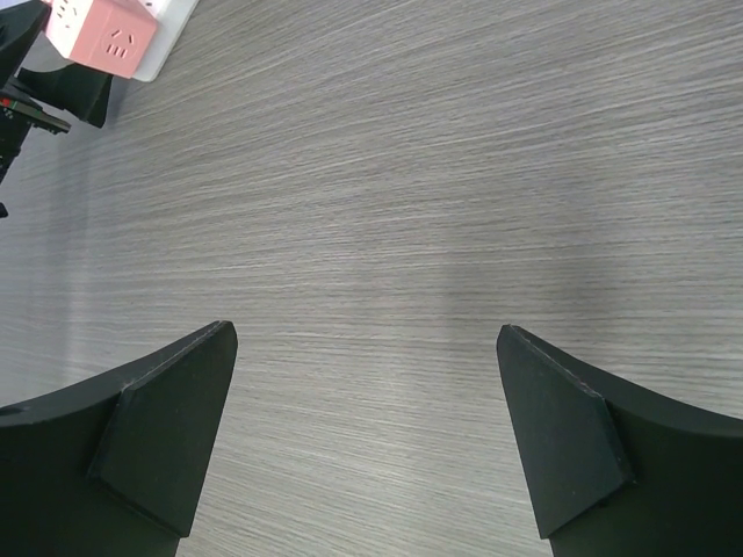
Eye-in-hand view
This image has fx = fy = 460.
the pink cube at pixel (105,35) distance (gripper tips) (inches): 15.1
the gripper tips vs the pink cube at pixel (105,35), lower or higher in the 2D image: lower
